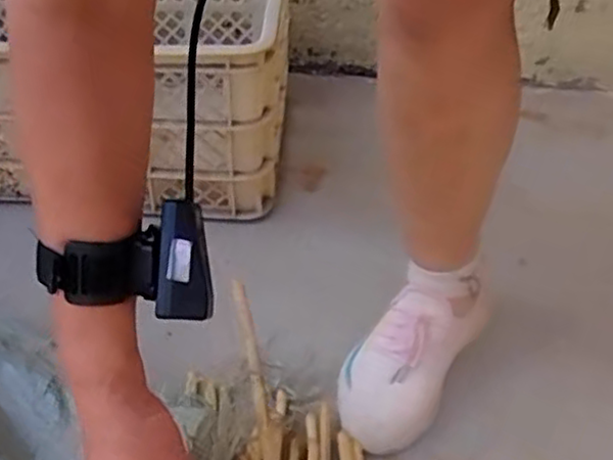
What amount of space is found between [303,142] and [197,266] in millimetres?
757

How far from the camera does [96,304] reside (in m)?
0.386

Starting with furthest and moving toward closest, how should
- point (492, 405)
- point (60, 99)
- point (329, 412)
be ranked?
1. point (492, 405)
2. point (329, 412)
3. point (60, 99)

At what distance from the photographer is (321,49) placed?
1.189 meters

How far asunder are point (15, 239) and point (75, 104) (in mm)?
621

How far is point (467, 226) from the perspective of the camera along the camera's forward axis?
0.652 m

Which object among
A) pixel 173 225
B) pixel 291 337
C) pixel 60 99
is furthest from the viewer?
pixel 291 337

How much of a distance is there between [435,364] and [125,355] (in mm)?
387

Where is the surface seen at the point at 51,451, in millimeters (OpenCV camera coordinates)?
(-227, 199, 612)

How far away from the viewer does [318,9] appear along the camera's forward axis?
115.0 cm

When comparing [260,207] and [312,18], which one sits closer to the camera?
[260,207]

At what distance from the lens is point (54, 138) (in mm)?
358

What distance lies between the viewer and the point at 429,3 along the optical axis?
1.605 feet

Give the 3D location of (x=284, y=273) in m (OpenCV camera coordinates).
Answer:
(-0.031, 0.056, 0.932)

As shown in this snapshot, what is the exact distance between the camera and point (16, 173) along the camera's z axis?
927 millimetres

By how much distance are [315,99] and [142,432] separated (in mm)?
853

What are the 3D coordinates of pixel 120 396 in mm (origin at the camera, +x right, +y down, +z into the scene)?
(-106, 95, 397)

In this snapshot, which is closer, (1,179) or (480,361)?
(480,361)

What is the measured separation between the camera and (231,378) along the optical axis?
0.749 m

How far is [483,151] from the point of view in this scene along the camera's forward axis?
0.599 metres

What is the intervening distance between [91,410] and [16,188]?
2.016 feet

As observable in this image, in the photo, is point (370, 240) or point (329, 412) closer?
point (329, 412)

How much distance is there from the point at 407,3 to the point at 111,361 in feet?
0.988
